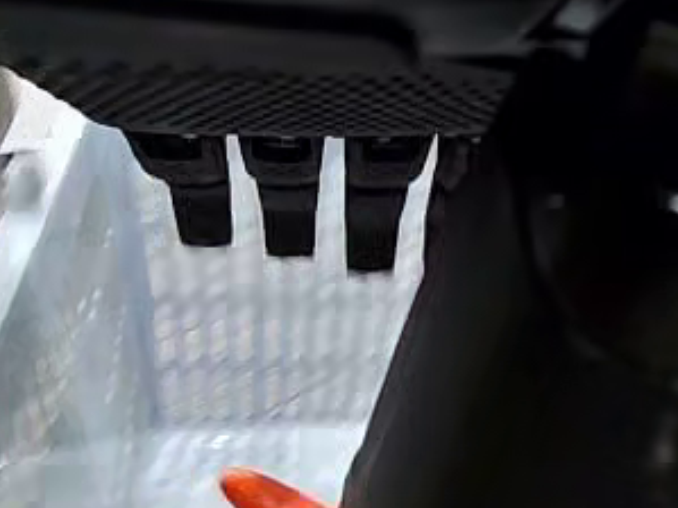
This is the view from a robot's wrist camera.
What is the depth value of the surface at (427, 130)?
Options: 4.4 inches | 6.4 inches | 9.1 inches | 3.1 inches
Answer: 3.1 inches
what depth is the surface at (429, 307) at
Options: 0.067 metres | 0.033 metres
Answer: 0.067 metres
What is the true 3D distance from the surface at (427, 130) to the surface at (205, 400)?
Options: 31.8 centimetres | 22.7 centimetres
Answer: 31.8 centimetres
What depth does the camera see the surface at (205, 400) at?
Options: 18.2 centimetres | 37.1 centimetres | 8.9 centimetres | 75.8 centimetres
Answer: 37.1 centimetres
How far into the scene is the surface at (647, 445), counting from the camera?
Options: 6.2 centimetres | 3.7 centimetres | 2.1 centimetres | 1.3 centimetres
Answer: 6.2 centimetres
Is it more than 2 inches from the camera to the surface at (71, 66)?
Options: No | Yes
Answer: Yes
